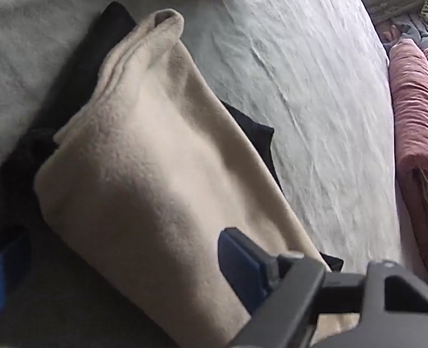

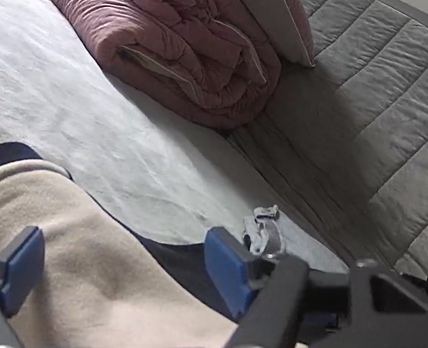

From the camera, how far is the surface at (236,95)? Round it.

104 cm

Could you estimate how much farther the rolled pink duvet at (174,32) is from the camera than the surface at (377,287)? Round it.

74 cm

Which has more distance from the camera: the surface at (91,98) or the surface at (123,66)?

the surface at (123,66)

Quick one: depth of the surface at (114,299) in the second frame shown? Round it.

17 cm

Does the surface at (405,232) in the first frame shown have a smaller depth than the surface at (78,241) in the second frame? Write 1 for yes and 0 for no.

0

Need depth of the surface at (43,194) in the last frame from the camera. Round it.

18 cm

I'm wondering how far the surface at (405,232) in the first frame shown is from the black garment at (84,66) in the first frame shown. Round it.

80 cm

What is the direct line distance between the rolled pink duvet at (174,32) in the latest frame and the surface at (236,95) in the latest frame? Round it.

26 cm

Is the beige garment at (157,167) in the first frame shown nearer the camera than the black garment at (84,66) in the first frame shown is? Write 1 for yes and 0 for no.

1

